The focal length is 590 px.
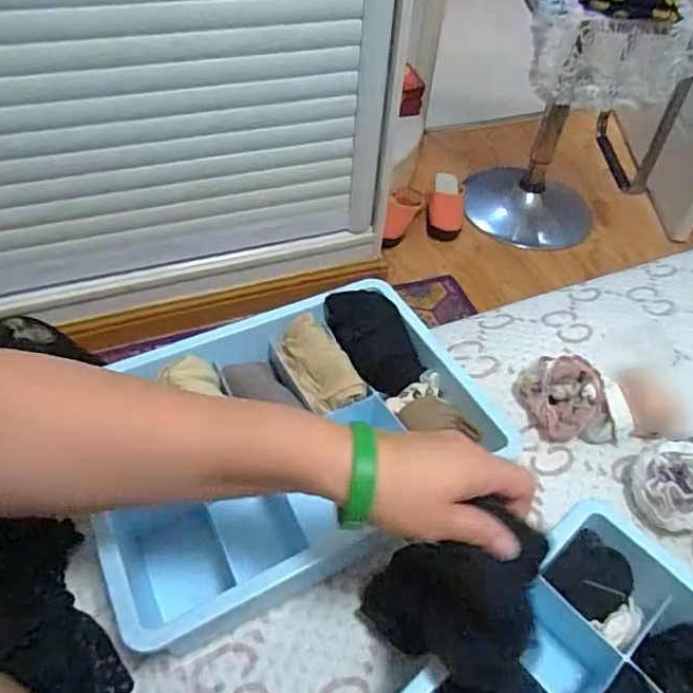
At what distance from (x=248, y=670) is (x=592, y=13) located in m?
1.15

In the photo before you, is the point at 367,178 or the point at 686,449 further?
the point at 367,178

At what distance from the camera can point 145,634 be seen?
0.36 metres

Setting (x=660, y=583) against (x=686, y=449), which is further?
(x=686, y=449)

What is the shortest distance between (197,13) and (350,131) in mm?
319

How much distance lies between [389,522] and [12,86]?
2.780ft

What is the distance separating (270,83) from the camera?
951 millimetres

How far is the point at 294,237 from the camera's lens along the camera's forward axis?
1.18 metres

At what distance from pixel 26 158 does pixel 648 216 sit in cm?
135.9

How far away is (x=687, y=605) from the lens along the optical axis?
1.303 ft

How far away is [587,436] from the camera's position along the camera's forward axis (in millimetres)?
535

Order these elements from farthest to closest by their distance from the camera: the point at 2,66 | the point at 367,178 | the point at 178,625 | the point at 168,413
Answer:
the point at 367,178
the point at 2,66
the point at 178,625
the point at 168,413

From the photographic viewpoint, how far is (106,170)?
0.97m

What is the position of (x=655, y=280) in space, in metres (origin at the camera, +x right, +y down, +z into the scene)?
(0.379, -0.081, 0.703)

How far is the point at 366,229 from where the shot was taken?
4.003 ft

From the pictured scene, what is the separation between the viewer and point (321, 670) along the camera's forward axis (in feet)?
1.38

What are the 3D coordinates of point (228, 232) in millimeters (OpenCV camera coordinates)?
(-221, -216, 1127)

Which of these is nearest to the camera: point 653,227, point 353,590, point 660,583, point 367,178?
point 660,583

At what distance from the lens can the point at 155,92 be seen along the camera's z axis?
0.90 meters

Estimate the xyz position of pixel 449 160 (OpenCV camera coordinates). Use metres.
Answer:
(0.305, -0.548, 1.708)

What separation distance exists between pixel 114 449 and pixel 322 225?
922mm

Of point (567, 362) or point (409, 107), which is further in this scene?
point (409, 107)

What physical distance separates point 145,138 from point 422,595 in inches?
32.65
